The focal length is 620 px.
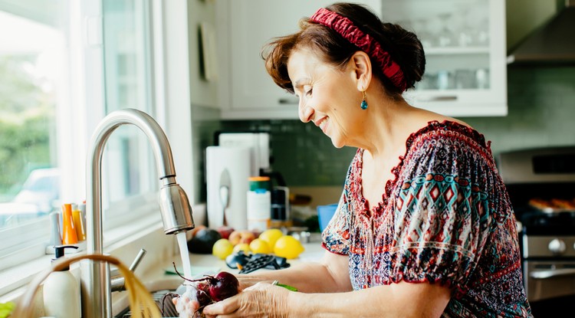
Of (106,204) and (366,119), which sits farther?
(106,204)

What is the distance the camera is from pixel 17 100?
65.5 inches

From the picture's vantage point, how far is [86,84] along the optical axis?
2.05 m

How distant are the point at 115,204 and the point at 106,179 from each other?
0.09 metres

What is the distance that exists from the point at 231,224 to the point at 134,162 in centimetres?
48

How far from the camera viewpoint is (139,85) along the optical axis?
8.39ft

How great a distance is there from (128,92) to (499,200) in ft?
5.35

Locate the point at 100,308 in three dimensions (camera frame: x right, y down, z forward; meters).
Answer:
(-0.36, 0.28, 1.18)

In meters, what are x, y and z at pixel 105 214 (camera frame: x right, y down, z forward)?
(-0.61, 0.19, 2.07)

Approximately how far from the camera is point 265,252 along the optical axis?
2.24 metres

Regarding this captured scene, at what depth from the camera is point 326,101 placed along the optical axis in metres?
1.44

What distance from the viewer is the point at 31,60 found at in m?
1.75

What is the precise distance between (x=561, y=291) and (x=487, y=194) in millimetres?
1769

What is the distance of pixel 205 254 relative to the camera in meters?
2.37

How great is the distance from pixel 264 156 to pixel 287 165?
72 centimetres

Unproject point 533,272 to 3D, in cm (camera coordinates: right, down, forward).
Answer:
(108, 50, 272)

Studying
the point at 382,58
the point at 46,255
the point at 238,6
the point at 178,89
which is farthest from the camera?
the point at 238,6

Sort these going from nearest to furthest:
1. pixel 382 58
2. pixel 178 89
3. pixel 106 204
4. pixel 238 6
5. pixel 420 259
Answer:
pixel 420 259 < pixel 382 58 < pixel 106 204 < pixel 178 89 < pixel 238 6

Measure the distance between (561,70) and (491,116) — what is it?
505 mm

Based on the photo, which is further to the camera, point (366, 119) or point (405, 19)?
point (405, 19)

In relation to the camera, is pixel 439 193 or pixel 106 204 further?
pixel 106 204

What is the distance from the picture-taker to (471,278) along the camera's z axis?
4.18 ft

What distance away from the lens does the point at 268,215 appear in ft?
8.48
